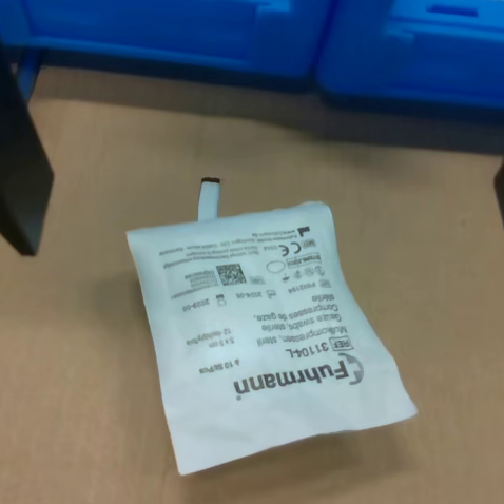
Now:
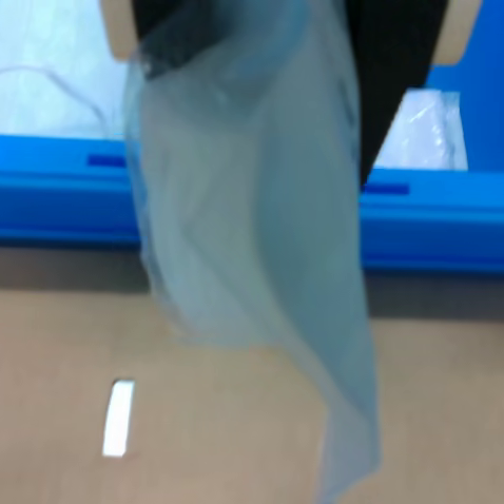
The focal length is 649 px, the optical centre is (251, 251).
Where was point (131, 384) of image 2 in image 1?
[218, 184]
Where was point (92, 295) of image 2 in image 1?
[177, 113]
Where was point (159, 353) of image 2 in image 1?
[241, 162]
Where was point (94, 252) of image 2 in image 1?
[177, 79]
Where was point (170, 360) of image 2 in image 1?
[250, 167]
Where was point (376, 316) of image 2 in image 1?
[434, 147]
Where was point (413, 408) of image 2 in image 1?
[468, 217]
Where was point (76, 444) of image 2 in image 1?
[172, 224]
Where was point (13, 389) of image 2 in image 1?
[113, 179]
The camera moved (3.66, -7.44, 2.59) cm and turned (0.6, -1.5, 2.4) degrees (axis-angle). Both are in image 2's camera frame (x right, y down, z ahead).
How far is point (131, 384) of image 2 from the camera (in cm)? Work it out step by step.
Same point in image 1: (218, 184)
Lens distortion: small
Without the rotation = (218, 184) rotated by (-0.6, 1.5, -2.4) degrees = (232, 192)
Shift in y = 192 - 384 = -192 px
Pixels from centre = 192 - 251 = -59 px
Depth = (focal length * move down - pixels from centre * move ahead) / shift = (649 * (-7.44) - (-59) * 2.59) / (-192) = (-4828.56 - (-152.81)) / (-192) = -4675.75 / (-192) = 24.4 cm
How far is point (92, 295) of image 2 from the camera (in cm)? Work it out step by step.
Same point in image 1: (177, 113)
Lens distortion: small
Without the rotation = (177, 113) rotated by (-0.6, 1.5, -2.4) degrees = (189, 123)
Shift in y = 123 - 295 = -172 px
Pixels from centre = 123 - 251 = -128 px
Depth = (focal length * move down - pixels from centre * move ahead) / shift = (649 * (-7.44) - (-128) * 2.59) / (-172) = (-4828.56 - (-331.52)) / (-172) = -4497.04 / (-172) = 26.1 cm
